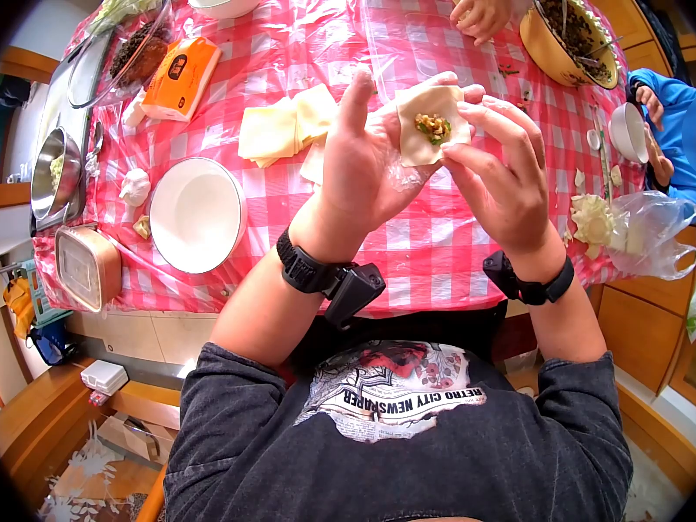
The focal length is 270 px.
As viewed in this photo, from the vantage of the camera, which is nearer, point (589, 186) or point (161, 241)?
point (161, 241)

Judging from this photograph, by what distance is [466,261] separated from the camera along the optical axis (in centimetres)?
34.0

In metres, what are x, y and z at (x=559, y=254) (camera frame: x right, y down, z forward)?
(0.219, -0.007, 0.214)

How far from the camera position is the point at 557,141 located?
30.3 centimetres

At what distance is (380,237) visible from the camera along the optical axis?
33.1 cm

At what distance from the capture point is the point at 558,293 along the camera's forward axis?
0.222 m

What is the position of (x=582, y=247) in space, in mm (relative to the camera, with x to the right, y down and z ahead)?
(423, -25, 344)

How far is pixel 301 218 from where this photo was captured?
23.3cm

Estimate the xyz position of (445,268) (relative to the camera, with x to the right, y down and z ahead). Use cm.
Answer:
(13.0, 1.0, 34.2)

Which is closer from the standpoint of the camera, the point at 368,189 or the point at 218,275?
the point at 368,189

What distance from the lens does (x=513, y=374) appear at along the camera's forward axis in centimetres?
120.1

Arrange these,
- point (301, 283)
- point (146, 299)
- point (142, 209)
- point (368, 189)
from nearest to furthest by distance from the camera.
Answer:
point (368, 189)
point (301, 283)
point (142, 209)
point (146, 299)

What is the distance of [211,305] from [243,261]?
8.4cm

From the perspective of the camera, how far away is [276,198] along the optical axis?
318mm

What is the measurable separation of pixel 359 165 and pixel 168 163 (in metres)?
0.294

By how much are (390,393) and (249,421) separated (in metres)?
0.161

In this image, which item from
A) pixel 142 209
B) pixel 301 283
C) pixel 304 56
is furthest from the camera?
pixel 142 209

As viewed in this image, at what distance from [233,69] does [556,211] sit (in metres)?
0.531

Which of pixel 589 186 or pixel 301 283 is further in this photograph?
pixel 589 186

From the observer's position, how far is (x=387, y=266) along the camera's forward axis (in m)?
0.339

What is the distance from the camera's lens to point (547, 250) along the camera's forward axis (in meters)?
0.212

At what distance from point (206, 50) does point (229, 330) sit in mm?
371

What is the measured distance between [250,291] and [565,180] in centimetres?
48.8
